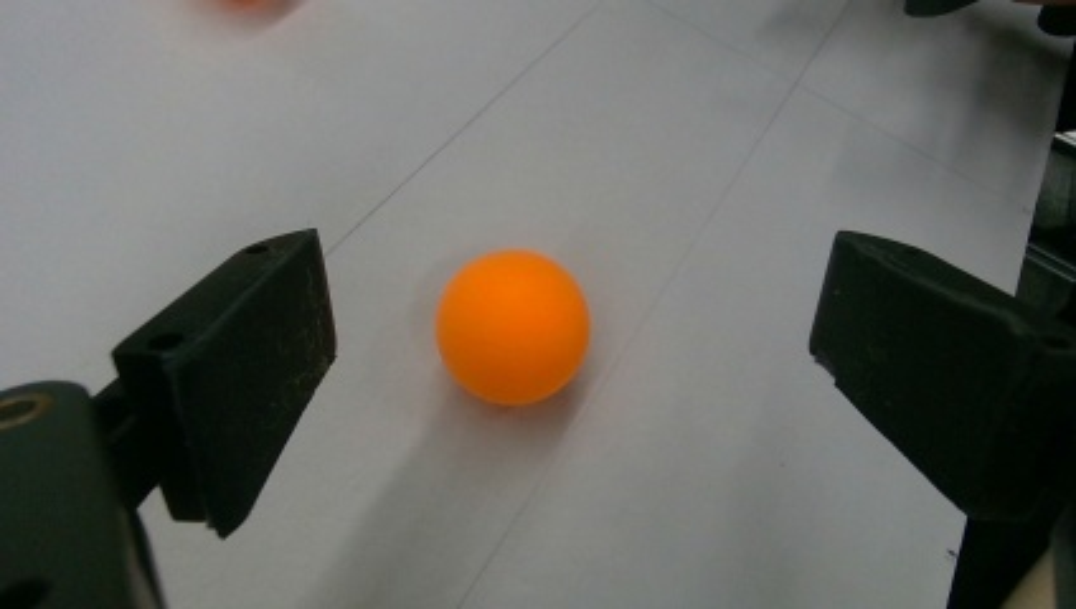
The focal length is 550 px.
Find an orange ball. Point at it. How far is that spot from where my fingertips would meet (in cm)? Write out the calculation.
Where the fingertips would meet: pixel (561, 280), depth ≈ 10.8 cm
Orange ball: pixel (513, 318), depth ≈ 12.8 cm
Ahead = object depth − fingertip depth = 12.8 − 10.8 = 2.0 cm
Right of the fingertips ≈ -1.0 cm
Down from the fingertips ≈ 0.8 cm
Total distance = √(ahead² + right² + down²) = √(2.0² + (-1.0)² + 0.8²) = 2.4 cm
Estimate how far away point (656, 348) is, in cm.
17.2
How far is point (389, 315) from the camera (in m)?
0.164
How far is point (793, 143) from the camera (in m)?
0.224
